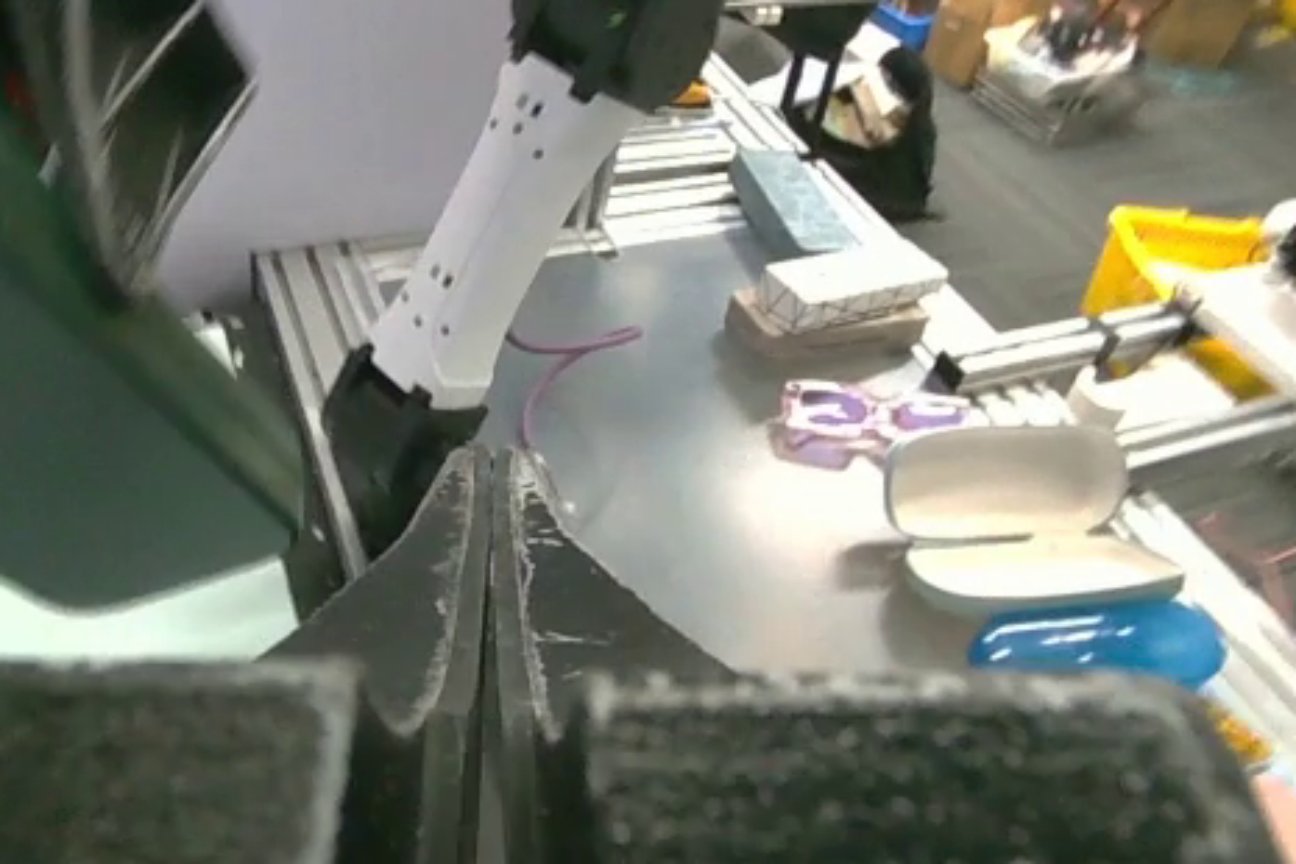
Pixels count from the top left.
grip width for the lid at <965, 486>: 0.079 meters
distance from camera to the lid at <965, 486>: 0.754 meters
